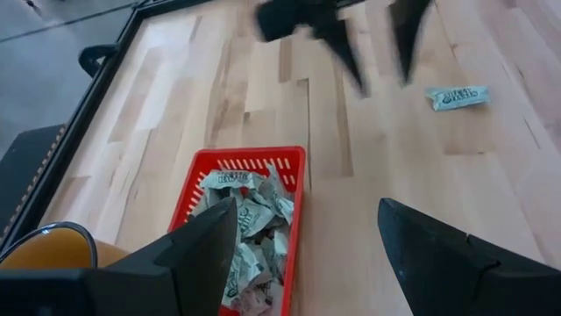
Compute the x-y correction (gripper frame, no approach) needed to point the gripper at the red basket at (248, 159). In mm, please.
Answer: left: 44 millimetres / down: 37 millimetres
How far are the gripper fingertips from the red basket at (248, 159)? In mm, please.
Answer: ~170 millimetres
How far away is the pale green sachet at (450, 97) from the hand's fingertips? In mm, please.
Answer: ~264 millimetres
